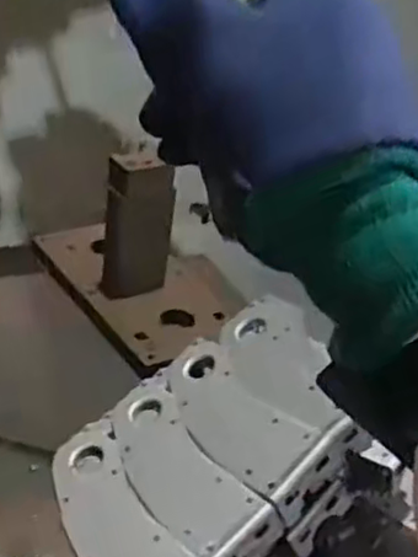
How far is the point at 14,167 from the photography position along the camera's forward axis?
1.273m

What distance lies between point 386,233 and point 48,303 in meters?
0.658

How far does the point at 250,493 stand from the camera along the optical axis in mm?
536

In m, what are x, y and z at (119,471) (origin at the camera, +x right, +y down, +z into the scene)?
(-0.066, 0.144, 0.579)

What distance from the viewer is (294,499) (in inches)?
21.38

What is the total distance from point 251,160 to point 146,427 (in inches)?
14.92

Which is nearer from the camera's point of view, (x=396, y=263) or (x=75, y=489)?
(x=396, y=263)

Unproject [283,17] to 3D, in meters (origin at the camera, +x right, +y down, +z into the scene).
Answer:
(0.023, -0.082, 0.274)

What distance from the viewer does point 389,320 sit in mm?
269

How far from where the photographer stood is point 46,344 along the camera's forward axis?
80.8 centimetres

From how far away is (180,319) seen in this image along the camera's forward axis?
0.899 m

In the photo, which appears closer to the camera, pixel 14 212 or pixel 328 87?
pixel 328 87

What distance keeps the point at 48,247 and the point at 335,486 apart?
1.760 ft

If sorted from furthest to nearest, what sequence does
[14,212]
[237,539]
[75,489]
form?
[14,212] → [75,489] → [237,539]

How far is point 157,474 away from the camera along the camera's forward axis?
57.2cm

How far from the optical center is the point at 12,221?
51.40 inches

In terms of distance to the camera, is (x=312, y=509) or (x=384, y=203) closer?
(x=384, y=203)

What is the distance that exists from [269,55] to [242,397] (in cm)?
37.6

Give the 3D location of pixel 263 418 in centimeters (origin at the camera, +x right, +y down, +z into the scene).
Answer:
(4.1, 10.4, 58.5)

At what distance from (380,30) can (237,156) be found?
76 millimetres

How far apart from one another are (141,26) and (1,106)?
0.998 m

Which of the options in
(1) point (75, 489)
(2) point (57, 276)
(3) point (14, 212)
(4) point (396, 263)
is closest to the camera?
(4) point (396, 263)

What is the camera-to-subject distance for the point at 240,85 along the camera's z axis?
27.0cm
